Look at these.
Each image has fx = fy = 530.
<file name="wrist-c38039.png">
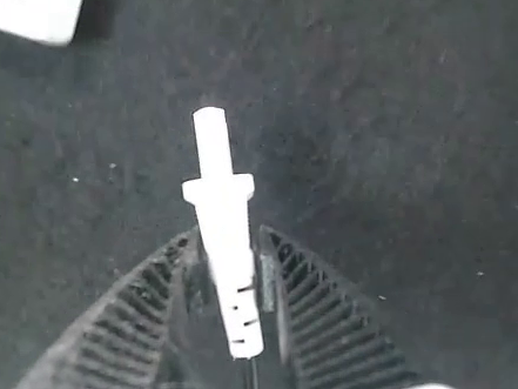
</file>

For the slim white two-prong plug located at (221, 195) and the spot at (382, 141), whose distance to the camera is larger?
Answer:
It's the spot at (382, 141).
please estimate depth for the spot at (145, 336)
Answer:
93 mm from the camera.
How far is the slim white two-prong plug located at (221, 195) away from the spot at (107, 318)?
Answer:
Estimated: 35 mm.
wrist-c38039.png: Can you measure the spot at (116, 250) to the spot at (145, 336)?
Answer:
Looks like 64 mm.
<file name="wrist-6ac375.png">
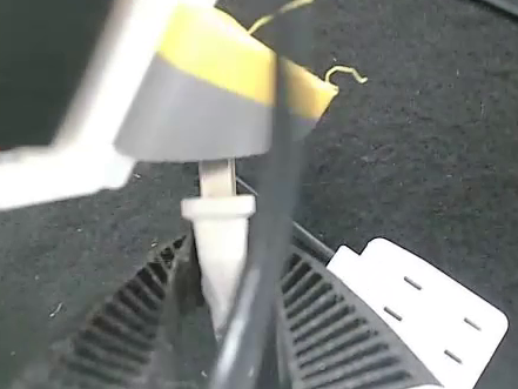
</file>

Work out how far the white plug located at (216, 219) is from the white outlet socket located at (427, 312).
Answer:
Close to 86 mm.
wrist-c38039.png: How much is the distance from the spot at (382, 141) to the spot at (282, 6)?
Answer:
Estimated: 48 mm.
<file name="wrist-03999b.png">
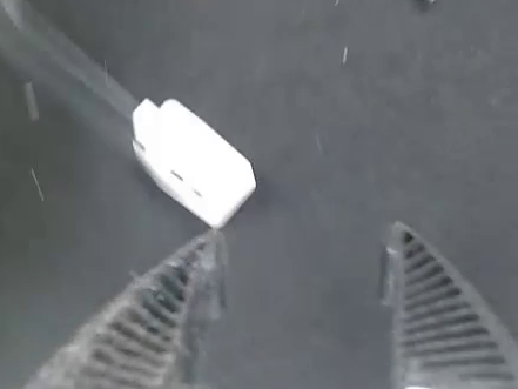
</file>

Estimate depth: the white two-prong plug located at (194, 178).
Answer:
Somewhere near 230 mm.
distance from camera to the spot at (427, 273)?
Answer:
106 mm or so.
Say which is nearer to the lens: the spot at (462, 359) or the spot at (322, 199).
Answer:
The spot at (462, 359) sits closer.
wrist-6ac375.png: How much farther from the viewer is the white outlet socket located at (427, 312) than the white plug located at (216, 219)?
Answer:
By about 51 mm.
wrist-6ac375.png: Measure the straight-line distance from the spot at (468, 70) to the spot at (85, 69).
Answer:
roughly 182 mm
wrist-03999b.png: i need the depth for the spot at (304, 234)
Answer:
The camera is 262 mm from the spot at (304, 234).
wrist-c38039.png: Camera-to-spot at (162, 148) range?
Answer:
It's 150 mm away.
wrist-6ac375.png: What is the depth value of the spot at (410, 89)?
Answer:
Somewhere near 218 mm.
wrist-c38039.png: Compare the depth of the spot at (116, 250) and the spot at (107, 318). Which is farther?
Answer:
The spot at (116, 250) is further.
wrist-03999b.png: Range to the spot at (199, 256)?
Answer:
It's 117 mm away.
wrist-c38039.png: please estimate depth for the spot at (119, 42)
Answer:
About 146 mm from the camera.
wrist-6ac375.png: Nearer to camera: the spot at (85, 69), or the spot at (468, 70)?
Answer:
The spot at (85, 69), by the look of it.
